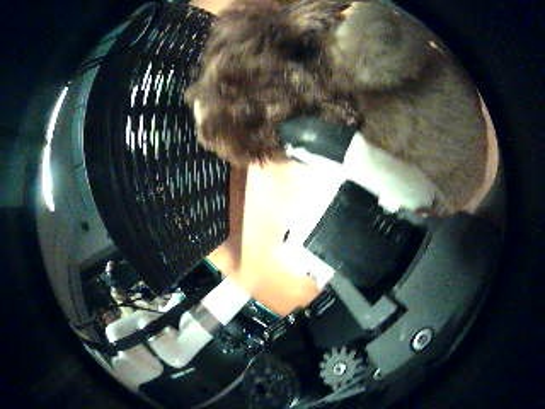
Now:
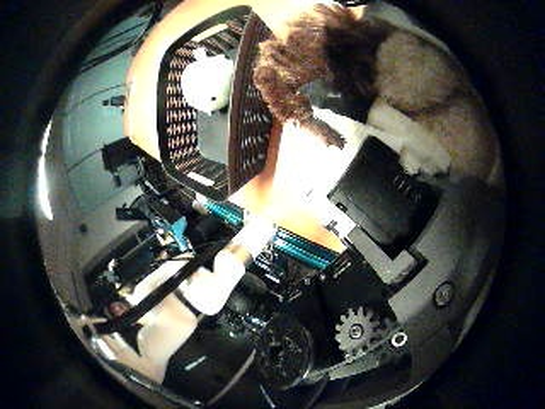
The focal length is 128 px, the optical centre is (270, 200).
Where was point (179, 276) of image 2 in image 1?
[146, 328]
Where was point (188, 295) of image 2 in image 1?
[155, 344]
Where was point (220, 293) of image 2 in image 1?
[184, 353]
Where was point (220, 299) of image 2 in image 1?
[184, 357]
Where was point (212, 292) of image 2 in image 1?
[176, 350]
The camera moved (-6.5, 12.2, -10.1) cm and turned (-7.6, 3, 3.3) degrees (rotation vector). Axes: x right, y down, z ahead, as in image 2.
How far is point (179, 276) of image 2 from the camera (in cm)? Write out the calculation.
Match in image 1: (146, 328)
Lens distortion: too large to triangulate
Estimated depth ≈ 24.4 cm
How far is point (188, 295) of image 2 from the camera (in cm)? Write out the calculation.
Match in image 1: (155, 344)
Lens distortion: too large to triangulate
Estimated depth ≈ 23.5 cm
